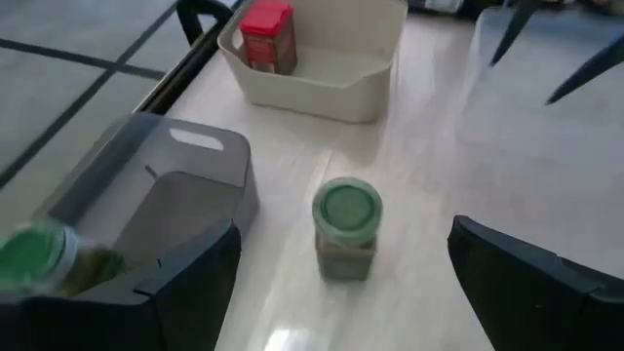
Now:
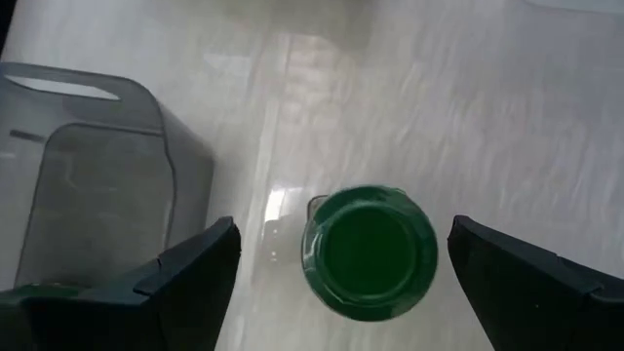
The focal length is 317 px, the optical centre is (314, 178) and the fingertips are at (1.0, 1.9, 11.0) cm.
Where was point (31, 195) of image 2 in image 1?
[131, 214]
